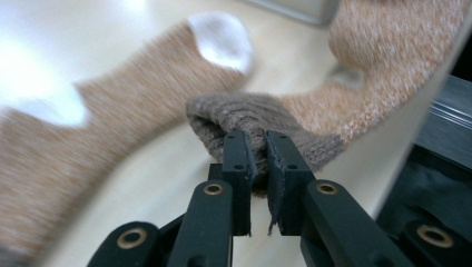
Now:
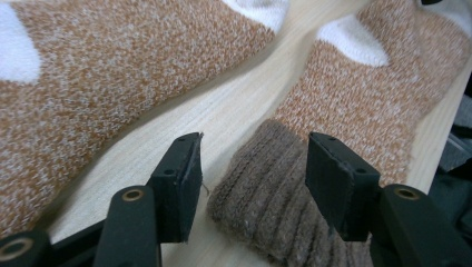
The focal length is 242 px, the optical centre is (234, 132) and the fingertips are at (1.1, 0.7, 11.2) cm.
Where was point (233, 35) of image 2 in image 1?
[209, 79]
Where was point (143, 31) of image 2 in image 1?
[147, 87]
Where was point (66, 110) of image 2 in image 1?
[98, 138]
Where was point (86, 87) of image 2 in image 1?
[110, 124]
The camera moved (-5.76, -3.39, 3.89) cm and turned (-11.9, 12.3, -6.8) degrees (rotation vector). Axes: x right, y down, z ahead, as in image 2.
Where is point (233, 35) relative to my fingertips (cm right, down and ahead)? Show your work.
Match in image 1: (209, 79)
Lens distortion: small
With the camera's turn undone = (209, 79) rotated by (11.9, -12.3, 6.8) degrees = (161, 13)
Parallax in x = 161 − 233 = -72 px
Pixels from centre = 161 − 234 = -73 px
Depth = (focal length × move right − pixels from centre × move ahead) ÷ parallax = (242 × (-5.76) − (-73) × 3.89) ÷ (-72) = (-1393.92 − (-283.97)) ÷ (-72) = -1109.95 ÷ (-72) = 15.4 cm
Right of the camera = (x − centre x) × depth ÷ focal length = (233 − 234) × 15.4 ÷ 242 = -0.1 cm
Down from the camera = (y − centre y) × depth ÷ focal length = (35 − 132) × 15.4 ÷ 242 = -6.2 cm
From the fingertips = (right, down, depth) − fingertips = (-0.1, -6.2, 15.4) − (1.1, 0.7, 11.2) = (-1.2, -6.9, 4.2) cm
Between the fingers? no
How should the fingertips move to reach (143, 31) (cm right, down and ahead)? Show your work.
Match in image 1: (147, 87)
Lens distortion: small
With the camera's turn undone = (147, 87) rotated by (11.9, -12.3, 6.8) degrees = (84, 8)
Parallax in x = 84 − 143 = -59 px
Pixels from centre = 84 − 234 = -150 px
Depth = (focal length × move right − pixels from centre × move ahead) ÷ parallax = (242 × (-5.76) − (-150) × 3.89) ÷ (-59) = (-1393.92 − (-583.5)) ÷ (-59) = -810.42 ÷ (-59) = 13.7 cm
Right of the camera = (x − centre x) × depth ÷ focal length = (143 − 234) × 13.7 ÷ 242 = -5.2 cm
Down from the camera = (y − centre y) × depth ÷ focal length = (31 − 132) × 13.7 ÷ 242 = -5.7 cm
From the fingertips = (right, down, depth) − fingertips = (-5.2, -5.7, 13.7) − (1.1, 0.7, 11.2) = (-6.3, -6.4, 2.5) cm
Between the fingers? no
